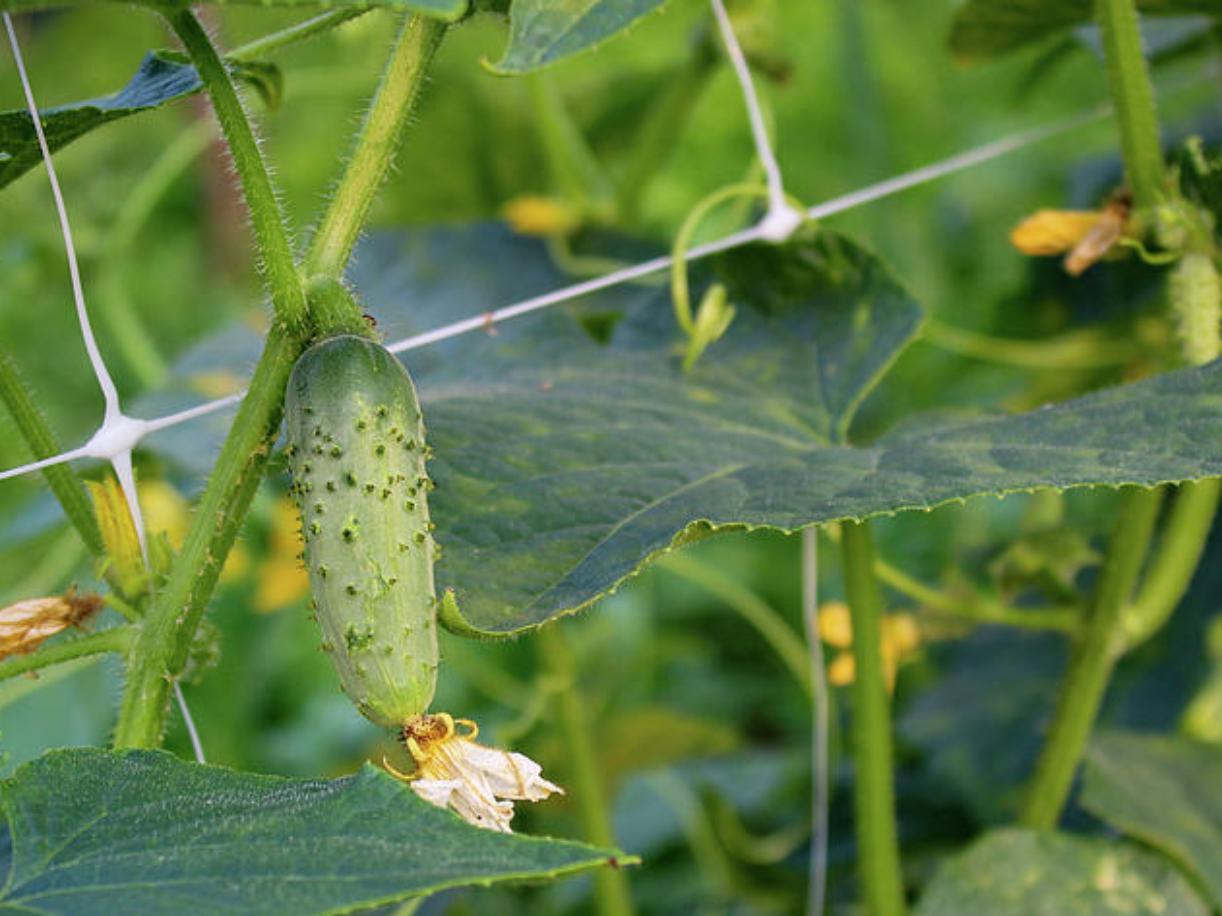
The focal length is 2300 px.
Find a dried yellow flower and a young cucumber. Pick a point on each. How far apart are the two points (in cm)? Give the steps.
Dried yellow flower: pixel (469, 771), depth ≈ 42.7 cm
Young cucumber: pixel (365, 521), depth ≈ 41.3 cm
Difference in the image plane ≈ 4.9 cm
Depth difference = 42.7 − 41.3 = 1.4 cm
Distance = √(difference in the image plane² + depth difference²) = √(4.9² + 1.4²) = 5.1 cm
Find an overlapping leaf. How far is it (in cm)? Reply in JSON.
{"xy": [765, 428], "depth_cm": 52.0}
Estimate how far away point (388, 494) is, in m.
0.417
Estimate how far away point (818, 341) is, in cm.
55.9
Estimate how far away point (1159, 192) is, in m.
0.529
